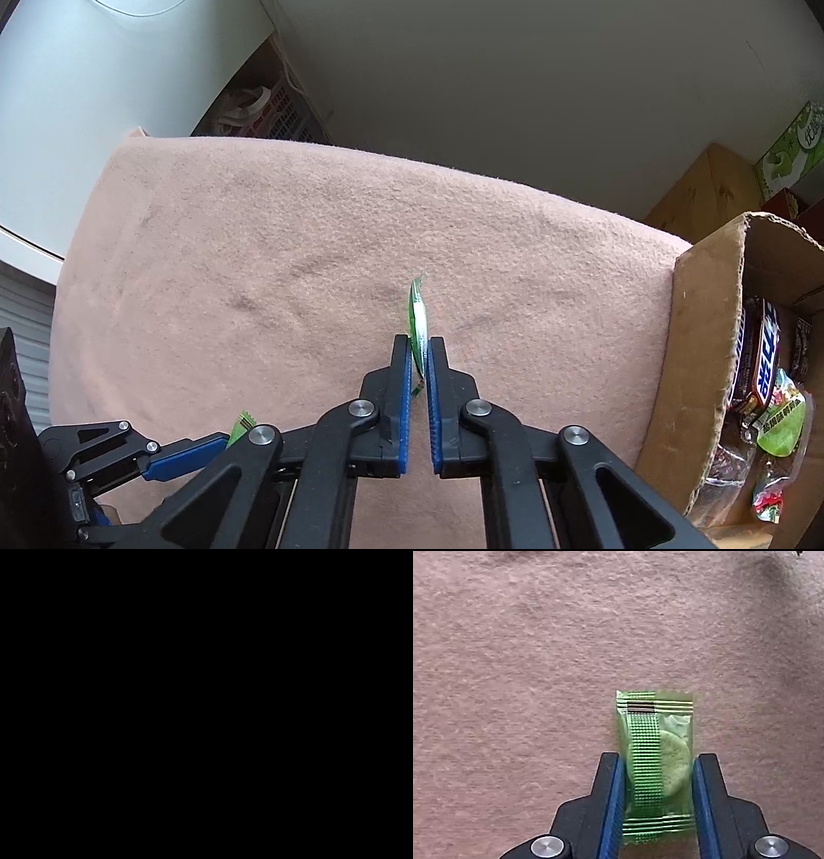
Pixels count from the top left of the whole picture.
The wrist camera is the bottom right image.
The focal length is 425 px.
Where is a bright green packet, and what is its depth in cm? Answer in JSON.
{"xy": [656, 767], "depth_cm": 12.5}
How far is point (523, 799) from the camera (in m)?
0.117
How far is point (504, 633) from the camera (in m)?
0.132
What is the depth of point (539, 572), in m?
0.143
